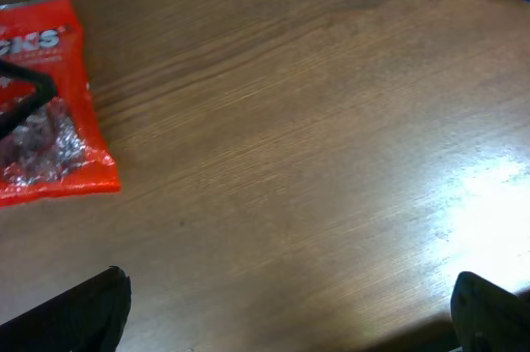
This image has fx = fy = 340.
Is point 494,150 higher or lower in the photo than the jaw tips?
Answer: higher
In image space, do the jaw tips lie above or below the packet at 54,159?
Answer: below
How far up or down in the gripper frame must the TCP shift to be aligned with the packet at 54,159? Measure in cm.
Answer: 4.3 cm down
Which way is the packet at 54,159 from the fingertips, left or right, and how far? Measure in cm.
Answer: 20.1 cm to the left
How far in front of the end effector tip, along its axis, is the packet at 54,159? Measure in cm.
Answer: 18.6 cm
